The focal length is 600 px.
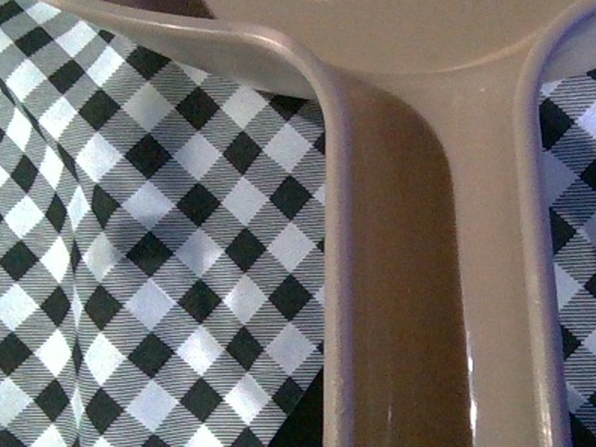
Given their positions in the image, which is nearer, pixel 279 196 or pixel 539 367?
pixel 539 367

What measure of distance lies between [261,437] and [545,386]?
102 mm

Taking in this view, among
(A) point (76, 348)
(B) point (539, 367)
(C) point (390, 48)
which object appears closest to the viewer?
(B) point (539, 367)

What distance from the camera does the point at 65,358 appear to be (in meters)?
0.191

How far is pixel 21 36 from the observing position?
0.644 feet

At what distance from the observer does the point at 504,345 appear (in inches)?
3.06

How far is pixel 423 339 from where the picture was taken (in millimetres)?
86

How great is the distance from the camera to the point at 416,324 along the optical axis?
87mm

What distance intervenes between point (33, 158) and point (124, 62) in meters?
0.048

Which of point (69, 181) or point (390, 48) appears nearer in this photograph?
point (390, 48)

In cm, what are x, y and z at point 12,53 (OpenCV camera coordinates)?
(-8.6, -5.2, 19.4)

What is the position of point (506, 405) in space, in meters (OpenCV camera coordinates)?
(0.027, 0.024, 0.075)

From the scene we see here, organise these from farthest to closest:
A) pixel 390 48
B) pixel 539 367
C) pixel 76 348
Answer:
pixel 76 348
pixel 390 48
pixel 539 367

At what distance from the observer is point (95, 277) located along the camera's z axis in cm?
17.1

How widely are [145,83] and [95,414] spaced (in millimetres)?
94

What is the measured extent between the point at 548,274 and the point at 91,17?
0.259 feet

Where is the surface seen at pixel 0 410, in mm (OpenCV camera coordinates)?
(-90, 57, 192)

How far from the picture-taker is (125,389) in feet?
0.553

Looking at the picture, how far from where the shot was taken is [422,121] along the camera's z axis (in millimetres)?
99

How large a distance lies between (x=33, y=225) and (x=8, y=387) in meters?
0.050

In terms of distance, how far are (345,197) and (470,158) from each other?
2.4 cm

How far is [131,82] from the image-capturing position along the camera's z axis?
0.176 m

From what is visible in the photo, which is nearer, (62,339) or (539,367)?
(539,367)
